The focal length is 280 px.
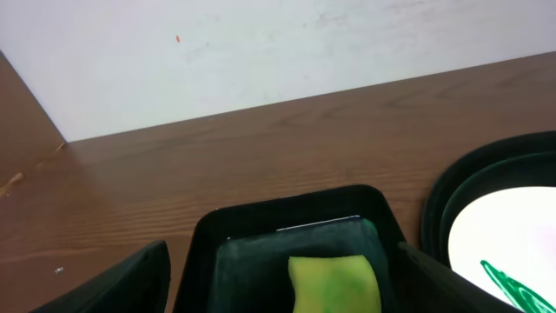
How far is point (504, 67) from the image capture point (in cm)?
53.3

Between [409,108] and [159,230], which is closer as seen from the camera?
[159,230]

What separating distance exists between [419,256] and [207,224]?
0.859ft

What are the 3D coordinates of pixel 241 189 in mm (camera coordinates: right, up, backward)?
(-55, -45, -399)

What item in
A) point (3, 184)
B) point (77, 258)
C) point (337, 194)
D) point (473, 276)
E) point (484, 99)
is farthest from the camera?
point (3, 184)

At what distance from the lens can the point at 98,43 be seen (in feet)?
1.788

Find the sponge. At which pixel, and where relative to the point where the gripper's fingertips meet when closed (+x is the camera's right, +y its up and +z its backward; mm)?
(334, 282), offset (44, -65, -127)

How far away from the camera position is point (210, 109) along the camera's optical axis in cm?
62.3

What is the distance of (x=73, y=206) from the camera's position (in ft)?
1.478

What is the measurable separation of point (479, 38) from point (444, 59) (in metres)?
0.067

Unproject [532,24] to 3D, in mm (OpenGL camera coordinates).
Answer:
(468, 245, -519)

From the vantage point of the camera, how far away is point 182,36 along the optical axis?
53.6 cm

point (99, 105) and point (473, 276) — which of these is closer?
point (473, 276)

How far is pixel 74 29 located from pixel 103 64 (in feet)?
0.241

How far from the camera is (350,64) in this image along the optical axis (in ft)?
1.848

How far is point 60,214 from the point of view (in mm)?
439

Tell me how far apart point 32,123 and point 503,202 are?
0.838m

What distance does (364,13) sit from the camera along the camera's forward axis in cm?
51.0
